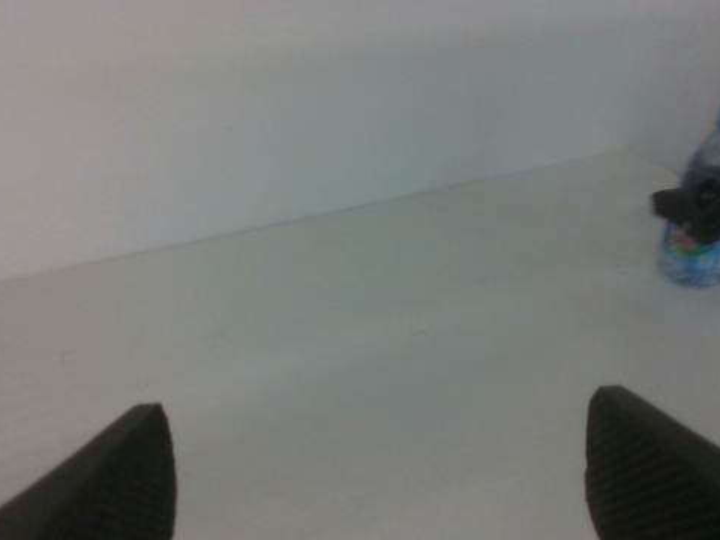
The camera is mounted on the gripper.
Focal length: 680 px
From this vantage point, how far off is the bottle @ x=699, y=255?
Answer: 24.6 inches
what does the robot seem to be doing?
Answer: it's hard to say for sure, but it may be something to do with handling the bottle at the right edge.
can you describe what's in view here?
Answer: it's a mostly empty, pale surface with a plain light wall behind it. at the right edge there's a bluish see-through bottle, partly cut off, with something black in front of it or gripping it. two dark, blurry gripper fingers poke in from the bottom corners.
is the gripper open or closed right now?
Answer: it's open, with its two fingers spread wide apart.
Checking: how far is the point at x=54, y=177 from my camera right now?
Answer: 22.7 inches
